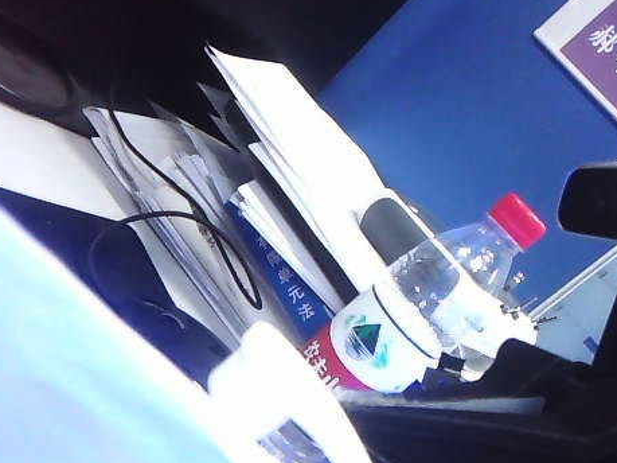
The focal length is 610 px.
Quick one: depth of the point at (100, 85) in inches?
=> 22.1 inches
Please report the distance between the lens and the point at (519, 423). (Unit: inches)
=> 5.9 inches
I want to know how far the point at (598, 272) is from the camera. (Unit: inches)
=> 23.9 inches
please estimate depth for the point at (116, 107)
(Unit: inches)
=> 22.5 inches
The point at (422, 444) — depth in inches?
=> 5.8 inches
Taking depth into account, what's the distance between the point at (116, 107) and the point at (446, 343) in inches?
=> 14.8 inches
